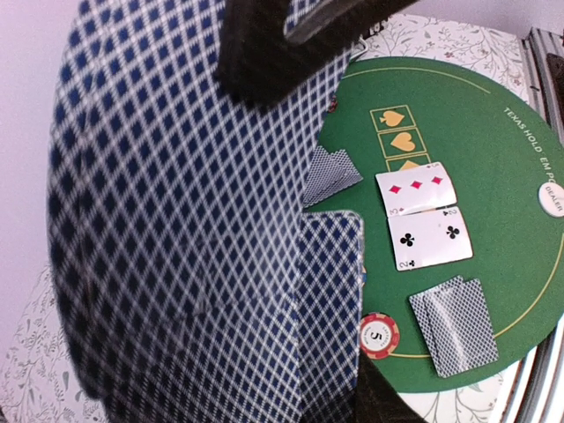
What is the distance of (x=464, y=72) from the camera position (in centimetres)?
38.7

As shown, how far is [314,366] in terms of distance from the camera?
0.074 m

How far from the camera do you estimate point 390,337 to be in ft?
0.747

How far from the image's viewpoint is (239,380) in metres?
0.061

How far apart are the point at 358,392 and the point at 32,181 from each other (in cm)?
57.2

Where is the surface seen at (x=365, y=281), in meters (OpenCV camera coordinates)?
(0.086, 0.075, 0.289)

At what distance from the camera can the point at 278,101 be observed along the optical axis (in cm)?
6.3

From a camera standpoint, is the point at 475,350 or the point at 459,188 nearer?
the point at 475,350

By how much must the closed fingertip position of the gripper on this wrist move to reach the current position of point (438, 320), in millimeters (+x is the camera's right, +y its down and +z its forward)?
(151, 56, 153)

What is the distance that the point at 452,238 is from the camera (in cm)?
28.0

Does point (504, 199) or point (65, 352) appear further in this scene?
point (65, 352)

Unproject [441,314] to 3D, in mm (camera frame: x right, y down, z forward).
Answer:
(156, 102, 248)

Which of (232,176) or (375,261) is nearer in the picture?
(232,176)

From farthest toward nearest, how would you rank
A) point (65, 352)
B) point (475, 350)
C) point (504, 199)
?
1. point (65, 352)
2. point (504, 199)
3. point (475, 350)

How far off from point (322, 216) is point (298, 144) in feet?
0.068

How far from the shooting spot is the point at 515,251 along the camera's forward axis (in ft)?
0.821

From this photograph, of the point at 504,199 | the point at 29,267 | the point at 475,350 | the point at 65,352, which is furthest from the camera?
the point at 29,267

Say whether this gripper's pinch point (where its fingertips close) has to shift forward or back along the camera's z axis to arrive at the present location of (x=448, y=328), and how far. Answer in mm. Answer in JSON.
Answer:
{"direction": "forward", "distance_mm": 146}

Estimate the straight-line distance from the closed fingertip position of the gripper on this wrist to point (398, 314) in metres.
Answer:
0.212

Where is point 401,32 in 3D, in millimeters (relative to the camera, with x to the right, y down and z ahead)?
(235, -339, 481)

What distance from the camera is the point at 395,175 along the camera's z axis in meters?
0.336

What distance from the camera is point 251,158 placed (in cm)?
6.3

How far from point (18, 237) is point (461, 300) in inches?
26.09

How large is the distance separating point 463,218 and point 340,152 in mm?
172

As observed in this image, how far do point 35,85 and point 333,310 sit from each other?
560 millimetres

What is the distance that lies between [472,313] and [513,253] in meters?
0.083

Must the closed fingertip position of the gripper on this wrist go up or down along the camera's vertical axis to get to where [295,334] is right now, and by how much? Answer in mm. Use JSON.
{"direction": "up", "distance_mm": 17}
